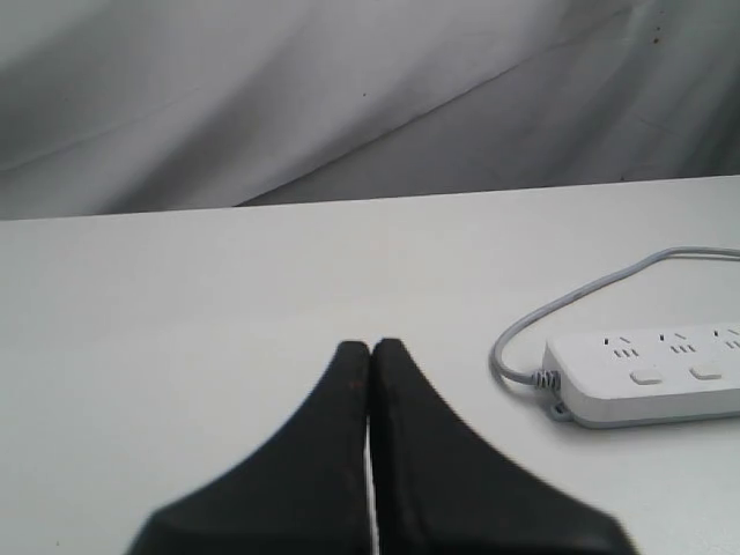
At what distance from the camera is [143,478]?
33.9 cm

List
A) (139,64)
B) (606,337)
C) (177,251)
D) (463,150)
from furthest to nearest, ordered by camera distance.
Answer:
(463,150) > (139,64) > (177,251) > (606,337)

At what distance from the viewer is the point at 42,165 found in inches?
33.44

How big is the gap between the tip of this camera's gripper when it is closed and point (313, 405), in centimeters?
3.4

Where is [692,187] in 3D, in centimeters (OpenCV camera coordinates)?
(42.1, -8.3, 74.7)

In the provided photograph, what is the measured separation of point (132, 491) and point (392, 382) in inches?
11.71

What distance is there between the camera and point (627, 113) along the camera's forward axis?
3.395 ft

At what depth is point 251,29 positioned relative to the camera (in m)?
0.826

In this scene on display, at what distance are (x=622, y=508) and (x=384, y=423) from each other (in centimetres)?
29.4

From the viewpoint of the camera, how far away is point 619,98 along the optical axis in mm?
1018

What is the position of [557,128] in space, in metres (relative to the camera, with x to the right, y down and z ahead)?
(0.339, -0.220, 1.022)

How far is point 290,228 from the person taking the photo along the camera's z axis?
64.3 centimetres

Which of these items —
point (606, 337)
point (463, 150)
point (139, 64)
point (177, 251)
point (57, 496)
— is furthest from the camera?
point (463, 150)

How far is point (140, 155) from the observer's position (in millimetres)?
877

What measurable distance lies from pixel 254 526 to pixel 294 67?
0.876 m

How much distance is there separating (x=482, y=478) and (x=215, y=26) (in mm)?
855

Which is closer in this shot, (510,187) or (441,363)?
(441,363)

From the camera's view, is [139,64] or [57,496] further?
[139,64]

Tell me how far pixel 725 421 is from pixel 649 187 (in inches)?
17.18

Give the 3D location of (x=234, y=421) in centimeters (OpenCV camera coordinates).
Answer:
(-8.9, 11.3, 37.9)

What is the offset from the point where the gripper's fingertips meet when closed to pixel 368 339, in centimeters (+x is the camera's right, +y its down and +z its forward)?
(-0.1, 3.9, 34.0)

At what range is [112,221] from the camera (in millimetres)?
662

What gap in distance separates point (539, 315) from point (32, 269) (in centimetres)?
47.9

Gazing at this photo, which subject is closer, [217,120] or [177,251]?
[177,251]

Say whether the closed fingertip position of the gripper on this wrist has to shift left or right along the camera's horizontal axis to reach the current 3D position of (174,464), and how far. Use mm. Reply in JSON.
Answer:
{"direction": "left", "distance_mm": 119}

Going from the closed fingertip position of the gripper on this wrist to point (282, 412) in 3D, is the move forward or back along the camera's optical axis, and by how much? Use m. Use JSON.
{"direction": "forward", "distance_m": 0.267}

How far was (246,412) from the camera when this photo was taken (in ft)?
1.270
